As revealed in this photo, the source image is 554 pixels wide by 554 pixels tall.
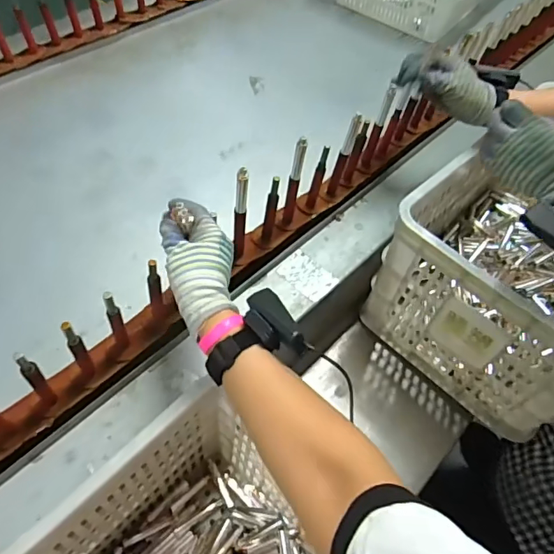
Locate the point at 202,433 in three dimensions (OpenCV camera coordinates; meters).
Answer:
(-0.096, 0.199, 0.624)

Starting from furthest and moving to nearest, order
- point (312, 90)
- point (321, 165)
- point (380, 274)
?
point (312, 90), point (380, 274), point (321, 165)

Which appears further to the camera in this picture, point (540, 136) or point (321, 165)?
point (321, 165)

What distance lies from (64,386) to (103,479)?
0.502 feet

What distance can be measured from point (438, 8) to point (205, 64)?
1.867 feet

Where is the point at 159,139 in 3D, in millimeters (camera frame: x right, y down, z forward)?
(-223, -260, 889)

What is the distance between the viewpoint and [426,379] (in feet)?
2.806

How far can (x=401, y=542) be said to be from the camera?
0.273 m

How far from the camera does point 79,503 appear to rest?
45.9cm

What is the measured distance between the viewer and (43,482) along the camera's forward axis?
537 millimetres

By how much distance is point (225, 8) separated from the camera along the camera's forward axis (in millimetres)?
1127

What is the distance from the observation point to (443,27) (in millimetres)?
1118

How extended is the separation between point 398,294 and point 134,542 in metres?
0.519

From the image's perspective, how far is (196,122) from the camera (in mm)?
934

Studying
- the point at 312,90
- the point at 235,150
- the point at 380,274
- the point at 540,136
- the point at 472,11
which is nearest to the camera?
the point at 540,136

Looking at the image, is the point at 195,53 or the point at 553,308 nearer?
the point at 553,308

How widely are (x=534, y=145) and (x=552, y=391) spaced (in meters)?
0.335

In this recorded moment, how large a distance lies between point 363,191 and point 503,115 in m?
0.298

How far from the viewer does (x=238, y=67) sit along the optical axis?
1.031 metres

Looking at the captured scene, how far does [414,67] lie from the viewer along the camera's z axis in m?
0.721

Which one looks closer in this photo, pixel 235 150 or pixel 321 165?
pixel 321 165

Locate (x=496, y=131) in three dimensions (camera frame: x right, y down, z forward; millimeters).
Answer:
(267, -178, 583)

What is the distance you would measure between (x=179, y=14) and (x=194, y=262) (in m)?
0.873
